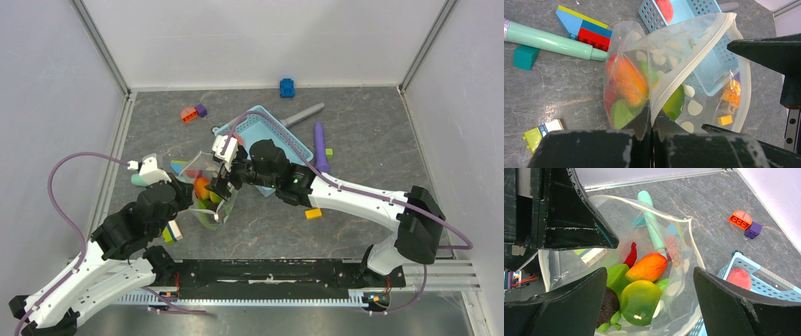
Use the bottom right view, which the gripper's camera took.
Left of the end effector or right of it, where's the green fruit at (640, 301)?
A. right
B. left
B.
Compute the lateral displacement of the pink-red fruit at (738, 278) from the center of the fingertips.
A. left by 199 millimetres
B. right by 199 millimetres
B.
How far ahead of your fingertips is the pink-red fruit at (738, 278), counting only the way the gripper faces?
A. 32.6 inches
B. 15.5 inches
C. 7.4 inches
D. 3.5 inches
D.
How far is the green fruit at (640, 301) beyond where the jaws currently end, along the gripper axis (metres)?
0.008 metres.
